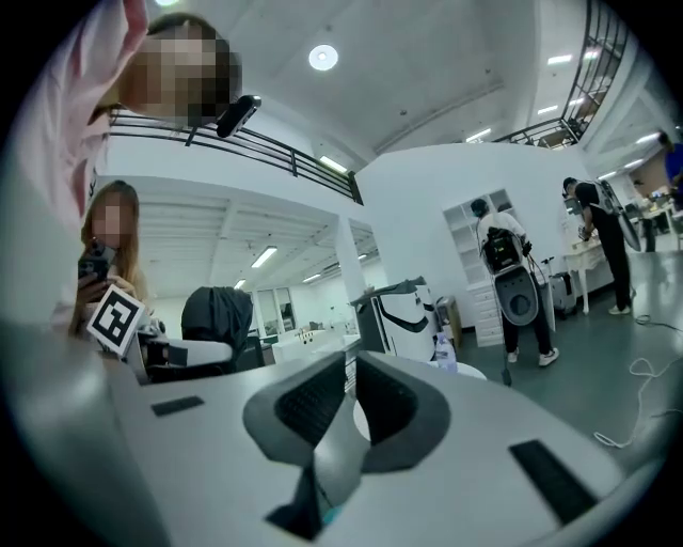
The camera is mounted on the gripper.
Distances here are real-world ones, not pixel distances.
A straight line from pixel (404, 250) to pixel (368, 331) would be 1.71 m long.
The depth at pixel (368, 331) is 1.63 m.
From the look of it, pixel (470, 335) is 1.95 m from the camera.
